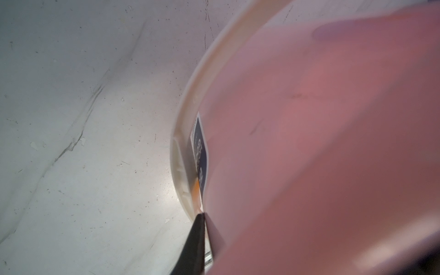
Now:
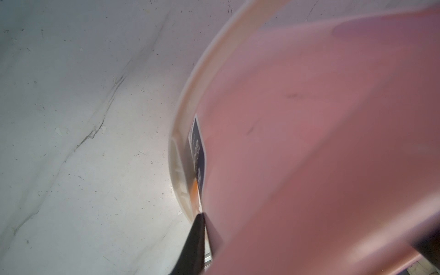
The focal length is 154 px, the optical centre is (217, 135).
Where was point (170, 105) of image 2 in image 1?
[151, 113]
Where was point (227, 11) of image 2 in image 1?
[205, 18]
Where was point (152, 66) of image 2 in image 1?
[131, 75]
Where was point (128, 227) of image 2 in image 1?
[114, 239]
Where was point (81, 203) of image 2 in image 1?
[62, 218]
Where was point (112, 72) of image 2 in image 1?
[89, 83]
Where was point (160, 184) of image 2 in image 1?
[145, 193]
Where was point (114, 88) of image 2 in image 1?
[92, 99]
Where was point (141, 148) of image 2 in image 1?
[124, 157]
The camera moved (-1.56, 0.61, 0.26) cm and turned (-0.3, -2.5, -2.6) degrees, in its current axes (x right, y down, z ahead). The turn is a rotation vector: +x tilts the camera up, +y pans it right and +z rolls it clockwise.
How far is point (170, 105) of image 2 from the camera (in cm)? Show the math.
Same point in image 1: (151, 113)
Lens distortion: small
Without the rotation = (151, 113) rotated by (0.3, 2.5, 2.6) degrees = (160, 110)
Parallax in x = 160 − 170 = -10 px
Pixels from centre = 160 − 217 = -57 px
Depth = (focal length × move right − pixels from centre × move ahead) / parallax = (154 × (-1.56) − (-57) × 0.26) / (-10) = (-240.24 − (-14.82)) / (-10) = -225.42 / (-10) = 22.5 cm
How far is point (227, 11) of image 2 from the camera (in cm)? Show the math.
Same point in image 1: (205, 18)
Lens distortion: small, but non-square pixels can throw off triangulation
Estimated depth ≈ 22.6 cm
